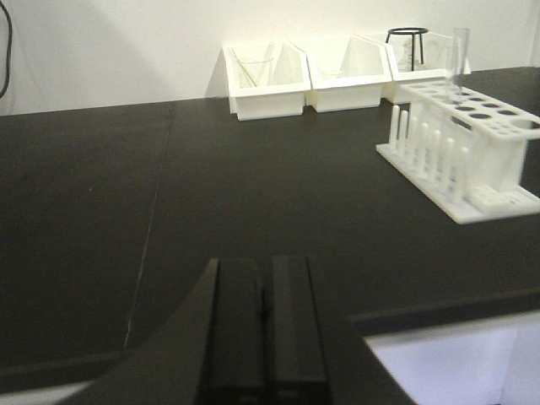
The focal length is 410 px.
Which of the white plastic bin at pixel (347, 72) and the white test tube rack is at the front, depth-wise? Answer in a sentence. In the depth comparison of the white plastic bin at pixel (347, 72) and the white test tube rack, the closer one is the white test tube rack.
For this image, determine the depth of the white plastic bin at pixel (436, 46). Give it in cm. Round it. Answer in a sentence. The z-distance from the camera to the white plastic bin at pixel (436, 46) is 89 cm.
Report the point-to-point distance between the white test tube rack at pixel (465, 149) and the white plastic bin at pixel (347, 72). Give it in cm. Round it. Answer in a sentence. The distance separating the white test tube rack at pixel (465, 149) and the white plastic bin at pixel (347, 72) is roughly 56 cm.
